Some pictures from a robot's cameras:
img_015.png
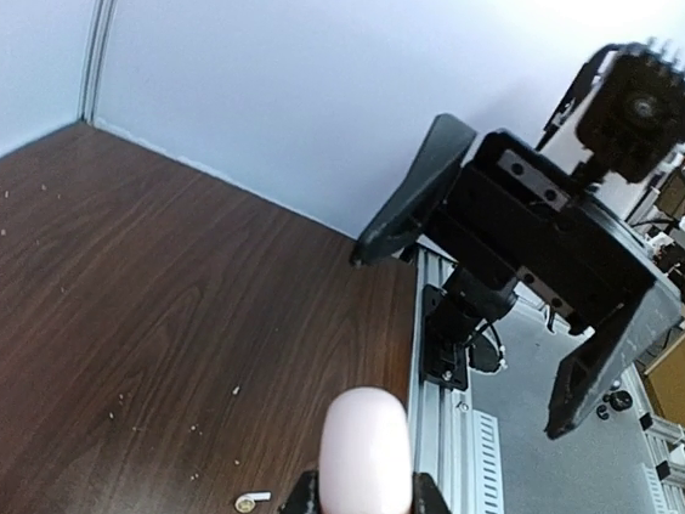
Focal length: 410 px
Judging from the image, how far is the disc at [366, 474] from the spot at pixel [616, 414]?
73.1 centimeters
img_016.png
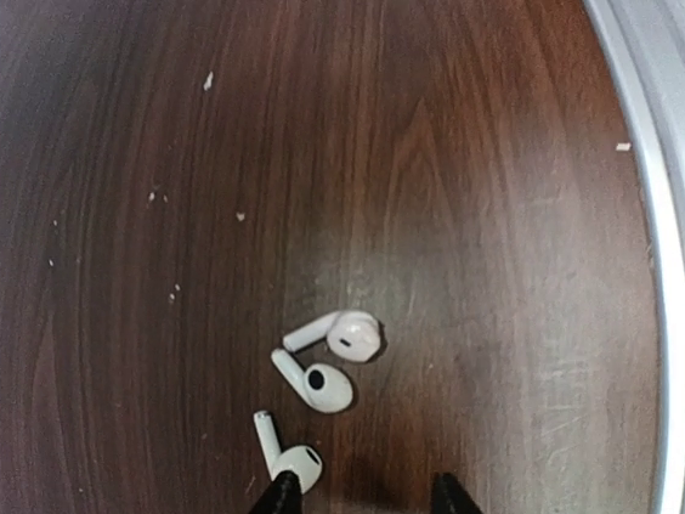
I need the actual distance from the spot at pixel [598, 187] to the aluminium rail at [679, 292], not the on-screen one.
5.0 centimeters
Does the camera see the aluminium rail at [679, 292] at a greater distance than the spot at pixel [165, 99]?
no
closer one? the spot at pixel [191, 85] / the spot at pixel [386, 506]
the spot at pixel [386, 506]
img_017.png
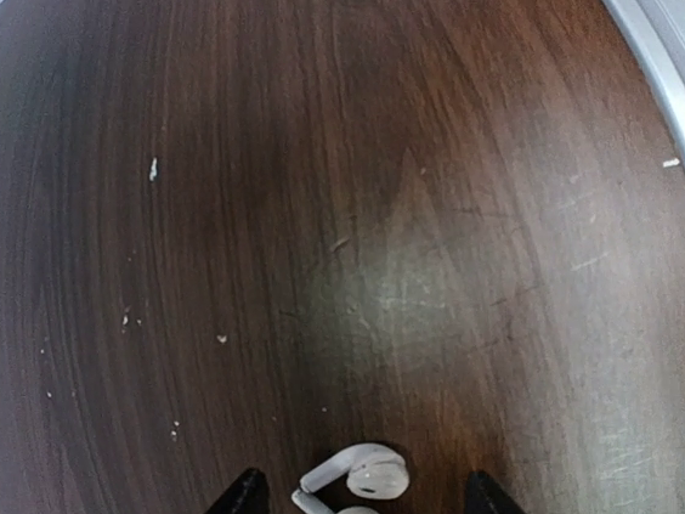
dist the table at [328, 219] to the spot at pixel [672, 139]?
11.1 centimeters
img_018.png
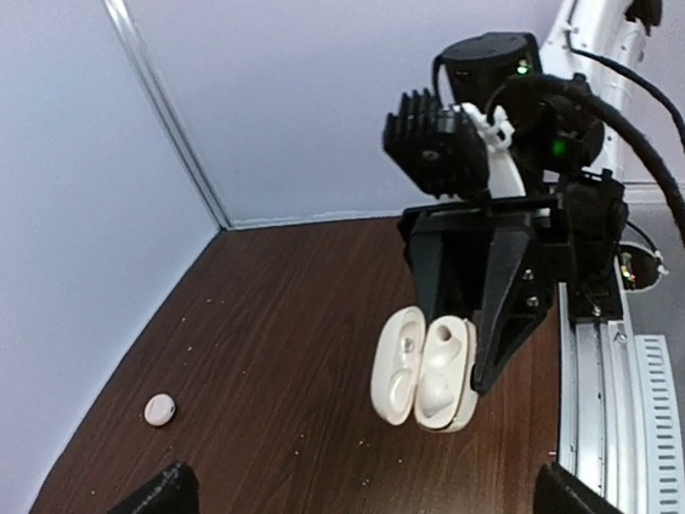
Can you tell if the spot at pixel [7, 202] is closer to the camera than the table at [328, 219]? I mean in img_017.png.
no
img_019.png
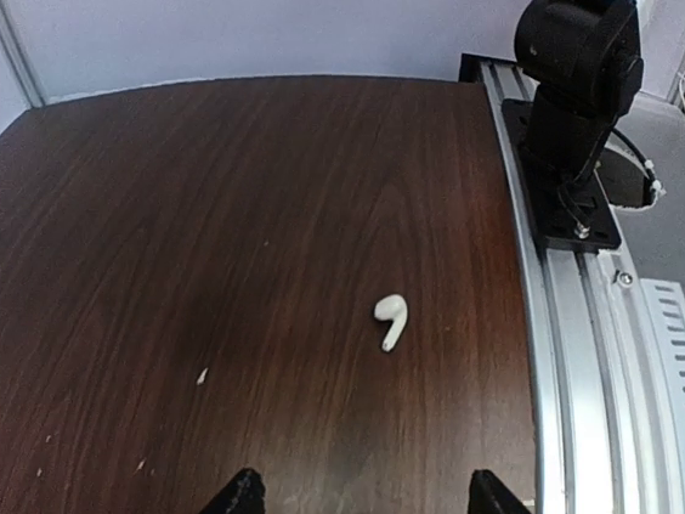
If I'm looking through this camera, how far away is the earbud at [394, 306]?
22.9 centimeters
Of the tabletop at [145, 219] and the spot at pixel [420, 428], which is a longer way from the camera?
the tabletop at [145, 219]
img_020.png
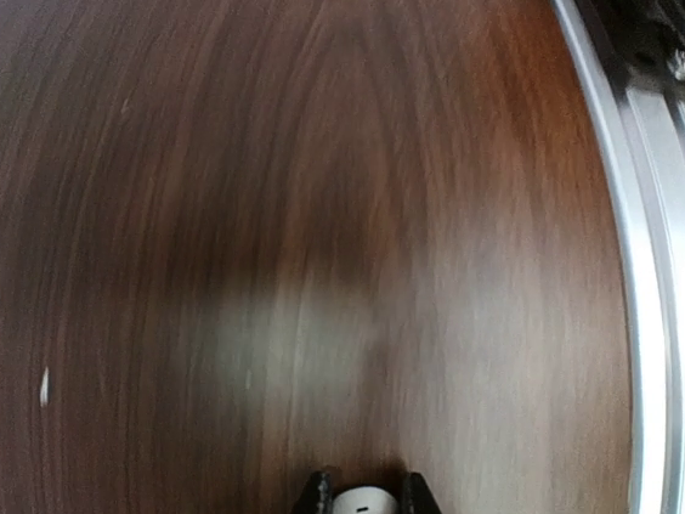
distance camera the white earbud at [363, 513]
8.1 centimeters
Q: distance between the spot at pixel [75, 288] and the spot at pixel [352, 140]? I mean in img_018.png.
56.8 centimeters
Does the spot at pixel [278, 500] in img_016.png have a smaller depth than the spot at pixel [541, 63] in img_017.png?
yes
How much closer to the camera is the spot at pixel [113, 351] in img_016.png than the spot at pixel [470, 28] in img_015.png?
37.7 centimeters
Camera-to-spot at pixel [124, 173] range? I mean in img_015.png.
58.2 centimeters
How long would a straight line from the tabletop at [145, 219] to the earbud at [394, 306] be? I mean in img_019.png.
21.1 centimeters
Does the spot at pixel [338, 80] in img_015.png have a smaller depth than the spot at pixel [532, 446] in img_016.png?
no
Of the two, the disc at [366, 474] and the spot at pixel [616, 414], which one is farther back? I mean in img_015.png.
the spot at pixel [616, 414]
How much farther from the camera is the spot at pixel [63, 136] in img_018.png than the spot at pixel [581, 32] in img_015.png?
10.7 centimeters
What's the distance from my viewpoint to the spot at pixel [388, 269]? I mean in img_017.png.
11.6 centimeters
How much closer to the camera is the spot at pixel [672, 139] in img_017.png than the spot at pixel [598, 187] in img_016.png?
3.6 centimeters
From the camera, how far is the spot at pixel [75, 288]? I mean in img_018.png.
62.0 centimeters
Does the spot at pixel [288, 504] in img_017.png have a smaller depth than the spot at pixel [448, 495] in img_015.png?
yes
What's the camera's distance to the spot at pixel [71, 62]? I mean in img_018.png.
60.3 centimeters
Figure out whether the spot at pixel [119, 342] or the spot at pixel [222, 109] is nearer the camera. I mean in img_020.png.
the spot at pixel [119, 342]
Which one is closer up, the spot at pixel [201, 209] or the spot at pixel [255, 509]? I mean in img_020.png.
the spot at pixel [255, 509]
